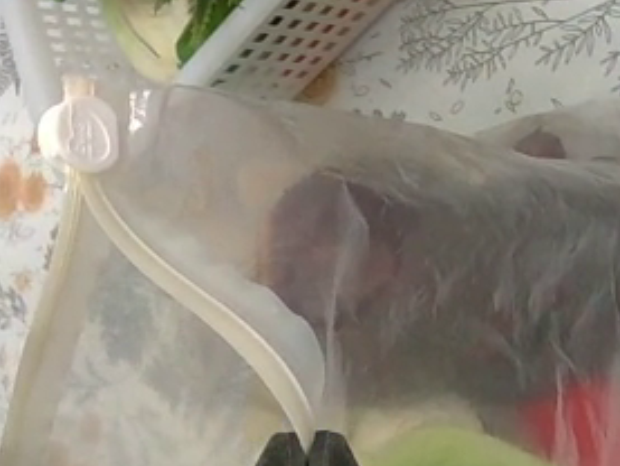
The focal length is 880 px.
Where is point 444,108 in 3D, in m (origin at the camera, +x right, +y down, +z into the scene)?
(0.063, -0.057, 0.422)

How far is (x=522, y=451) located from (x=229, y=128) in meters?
0.119

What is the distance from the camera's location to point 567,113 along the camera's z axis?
378 mm

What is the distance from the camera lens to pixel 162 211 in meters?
0.186

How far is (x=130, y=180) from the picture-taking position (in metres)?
0.186

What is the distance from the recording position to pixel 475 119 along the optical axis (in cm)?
40.9

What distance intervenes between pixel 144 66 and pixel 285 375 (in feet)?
1.163

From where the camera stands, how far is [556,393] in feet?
0.843

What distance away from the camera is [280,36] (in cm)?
40.8

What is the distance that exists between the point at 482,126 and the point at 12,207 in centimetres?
41.3

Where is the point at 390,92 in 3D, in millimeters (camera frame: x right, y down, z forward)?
(40, -68, 445)

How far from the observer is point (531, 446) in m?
0.247

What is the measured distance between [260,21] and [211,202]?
0.601 feet

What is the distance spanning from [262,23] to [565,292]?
0.553 ft

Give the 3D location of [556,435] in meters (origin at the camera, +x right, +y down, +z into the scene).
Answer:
(0.073, 0.060, 0.254)

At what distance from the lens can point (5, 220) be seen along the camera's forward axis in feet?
2.257

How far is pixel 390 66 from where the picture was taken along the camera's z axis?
0.447 metres
